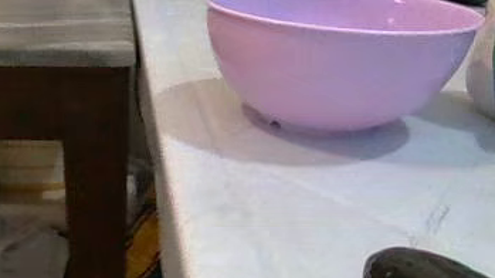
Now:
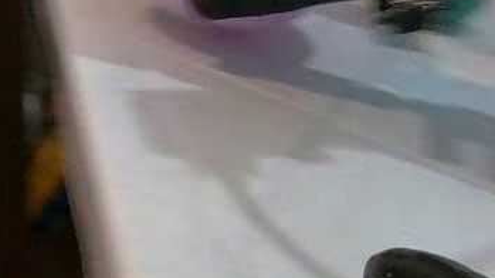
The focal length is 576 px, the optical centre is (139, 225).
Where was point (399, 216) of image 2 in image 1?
out of view
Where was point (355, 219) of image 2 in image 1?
out of view
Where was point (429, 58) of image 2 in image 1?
out of view
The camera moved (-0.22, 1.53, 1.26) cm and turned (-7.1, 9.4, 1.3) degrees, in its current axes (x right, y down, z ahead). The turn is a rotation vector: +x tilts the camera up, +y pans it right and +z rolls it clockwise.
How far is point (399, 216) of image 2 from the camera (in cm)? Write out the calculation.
In image 1: out of view, so can't triangulate
Estimated depth ~ 18.2 cm
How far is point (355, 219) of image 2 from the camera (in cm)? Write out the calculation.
In image 1: out of view, so can't triangulate
Estimated depth ~ 17.8 cm
